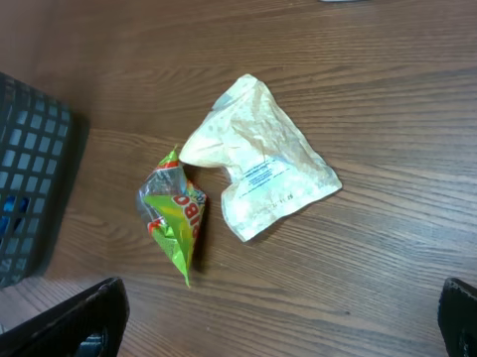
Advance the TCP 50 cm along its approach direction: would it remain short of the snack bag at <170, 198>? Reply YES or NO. NO
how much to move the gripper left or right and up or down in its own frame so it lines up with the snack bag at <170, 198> Left 5.6 in; down 4.9 in
